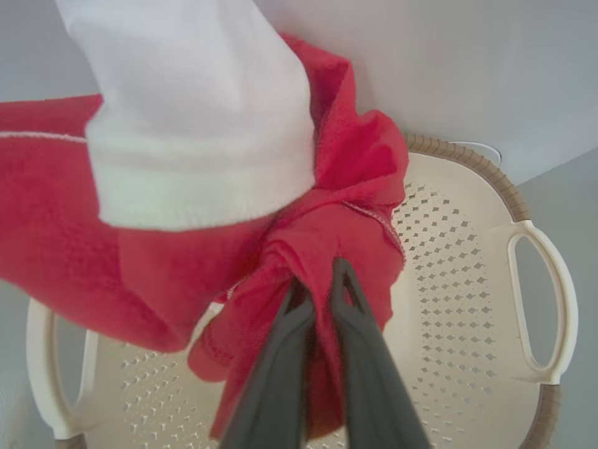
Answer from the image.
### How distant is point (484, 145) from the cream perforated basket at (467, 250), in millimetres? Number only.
115

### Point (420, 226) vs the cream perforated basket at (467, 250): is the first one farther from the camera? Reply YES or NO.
YES

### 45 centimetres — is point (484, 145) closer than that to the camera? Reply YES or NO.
YES

